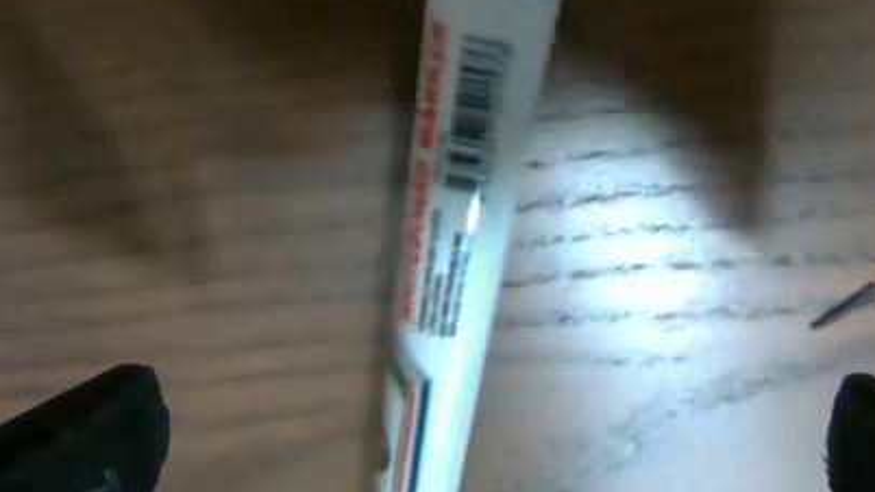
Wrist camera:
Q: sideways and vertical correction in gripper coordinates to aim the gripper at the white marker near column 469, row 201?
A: Left by 0.2 cm and up by 2.9 cm
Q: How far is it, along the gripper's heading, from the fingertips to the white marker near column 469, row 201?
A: 0.6 cm
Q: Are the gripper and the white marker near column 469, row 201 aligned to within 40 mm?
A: Yes
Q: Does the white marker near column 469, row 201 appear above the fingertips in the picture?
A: Yes
